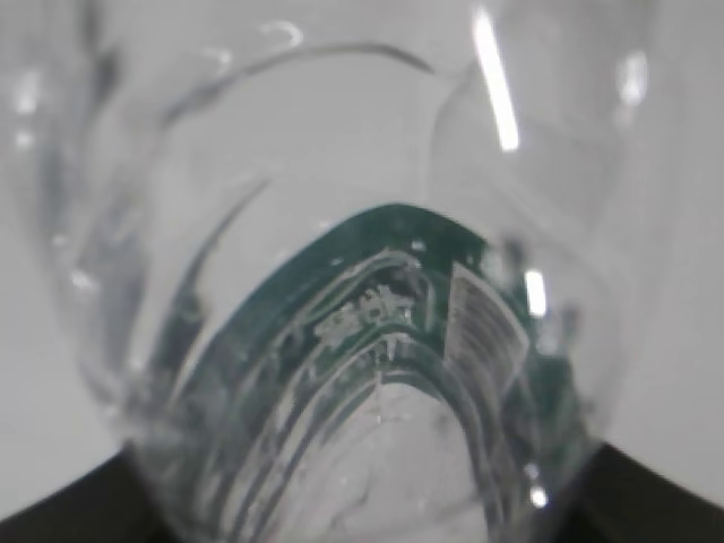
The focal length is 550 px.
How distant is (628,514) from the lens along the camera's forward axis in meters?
0.06

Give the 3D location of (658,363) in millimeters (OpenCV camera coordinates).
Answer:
(172, 66, 326)

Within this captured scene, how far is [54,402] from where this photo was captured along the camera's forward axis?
36.3cm

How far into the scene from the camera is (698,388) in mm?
318

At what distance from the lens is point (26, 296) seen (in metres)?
0.32

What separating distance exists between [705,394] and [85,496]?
34.0 cm

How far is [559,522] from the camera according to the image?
0.232 feet

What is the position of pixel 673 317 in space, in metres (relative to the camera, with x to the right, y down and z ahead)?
(0.182, 0.039, 0.329)

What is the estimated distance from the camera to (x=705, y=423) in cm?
31.5

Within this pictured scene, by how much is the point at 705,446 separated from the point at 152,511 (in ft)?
1.11

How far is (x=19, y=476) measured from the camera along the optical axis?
0.37 metres

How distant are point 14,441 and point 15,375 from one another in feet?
0.17

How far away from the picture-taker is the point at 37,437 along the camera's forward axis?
1.200 ft

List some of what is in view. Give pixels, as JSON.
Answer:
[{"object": "bottle", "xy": [339, 284]}]
